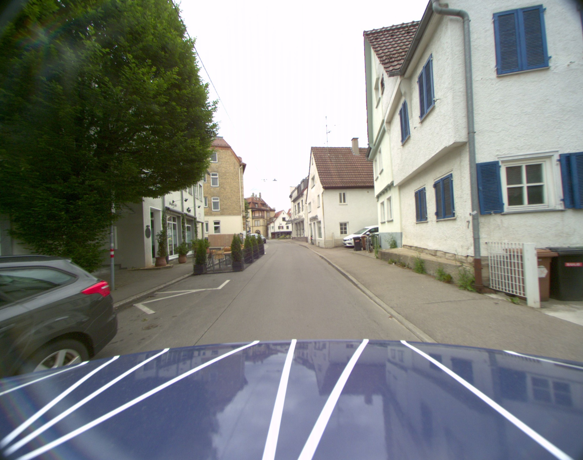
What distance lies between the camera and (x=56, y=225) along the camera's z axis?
5588 millimetres

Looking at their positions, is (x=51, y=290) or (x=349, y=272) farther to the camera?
(x=349, y=272)

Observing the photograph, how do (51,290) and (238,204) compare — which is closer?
(51,290)

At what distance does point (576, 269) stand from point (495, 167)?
2157mm

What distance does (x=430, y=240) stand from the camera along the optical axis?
20.8 ft

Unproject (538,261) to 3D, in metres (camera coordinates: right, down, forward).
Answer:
(4.38, 0.56, 3.68)

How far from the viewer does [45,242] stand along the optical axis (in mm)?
5180

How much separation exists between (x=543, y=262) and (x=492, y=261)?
699mm

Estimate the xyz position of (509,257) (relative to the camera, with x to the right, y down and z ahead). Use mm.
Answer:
(4196, 530, 4005)

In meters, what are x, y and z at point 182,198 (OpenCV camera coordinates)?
(-7.48, -2.19, 14.86)

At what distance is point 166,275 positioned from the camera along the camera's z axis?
8.85 m

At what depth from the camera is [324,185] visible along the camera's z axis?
1759 cm

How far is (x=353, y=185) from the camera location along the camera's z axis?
17.8 meters

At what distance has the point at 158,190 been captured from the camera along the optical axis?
7.71 metres

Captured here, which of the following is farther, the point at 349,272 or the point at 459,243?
the point at 349,272

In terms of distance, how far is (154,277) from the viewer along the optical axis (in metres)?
8.44

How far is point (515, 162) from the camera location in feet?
13.6

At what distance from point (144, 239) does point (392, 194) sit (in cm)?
1157

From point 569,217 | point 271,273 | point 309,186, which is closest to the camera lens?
point 569,217

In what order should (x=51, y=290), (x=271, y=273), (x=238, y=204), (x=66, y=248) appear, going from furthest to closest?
(x=238, y=204) → (x=271, y=273) → (x=66, y=248) → (x=51, y=290)

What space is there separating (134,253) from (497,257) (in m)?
12.1

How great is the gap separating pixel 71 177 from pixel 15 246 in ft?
6.43

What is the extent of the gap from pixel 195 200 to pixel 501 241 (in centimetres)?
1836
